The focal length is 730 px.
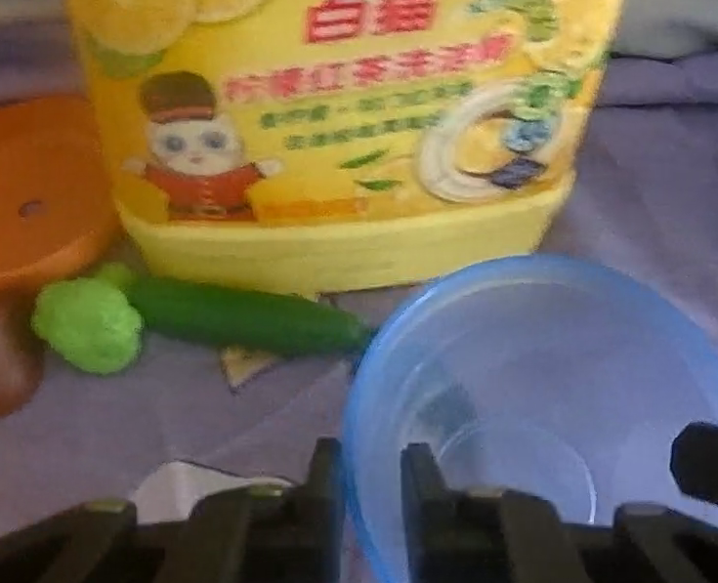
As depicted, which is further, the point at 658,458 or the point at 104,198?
the point at 104,198

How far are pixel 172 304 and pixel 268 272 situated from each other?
0.110ft

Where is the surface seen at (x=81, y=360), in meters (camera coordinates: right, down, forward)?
(-0.088, 0.022, 0.217)

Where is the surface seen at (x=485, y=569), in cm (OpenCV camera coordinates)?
(1.8, 4.0, 9.8)

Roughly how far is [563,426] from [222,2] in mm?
133

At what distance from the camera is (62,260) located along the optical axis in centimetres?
22.9

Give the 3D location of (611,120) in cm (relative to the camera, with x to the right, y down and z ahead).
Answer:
(11.1, -7.5, 30.0)

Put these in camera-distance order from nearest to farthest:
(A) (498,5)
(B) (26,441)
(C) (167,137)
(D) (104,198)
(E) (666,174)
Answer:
(A) (498,5), (C) (167,137), (B) (26,441), (D) (104,198), (E) (666,174)

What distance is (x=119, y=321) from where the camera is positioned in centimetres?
21.6

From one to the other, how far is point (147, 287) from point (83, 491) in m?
0.069

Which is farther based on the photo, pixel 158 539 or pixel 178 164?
pixel 178 164

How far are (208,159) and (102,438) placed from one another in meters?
0.094

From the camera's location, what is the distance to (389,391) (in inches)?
6.73

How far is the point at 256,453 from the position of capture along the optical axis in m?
0.213

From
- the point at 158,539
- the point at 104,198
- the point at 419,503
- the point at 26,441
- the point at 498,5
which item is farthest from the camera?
the point at 104,198

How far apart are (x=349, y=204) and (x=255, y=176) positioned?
0.029 meters

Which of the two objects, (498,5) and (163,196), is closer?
(498,5)

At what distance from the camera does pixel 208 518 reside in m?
0.093

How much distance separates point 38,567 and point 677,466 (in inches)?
5.45

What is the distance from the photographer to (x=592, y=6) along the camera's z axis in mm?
167

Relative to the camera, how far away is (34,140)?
26.1cm

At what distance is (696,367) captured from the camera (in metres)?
0.168

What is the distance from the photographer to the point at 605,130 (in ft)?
0.972
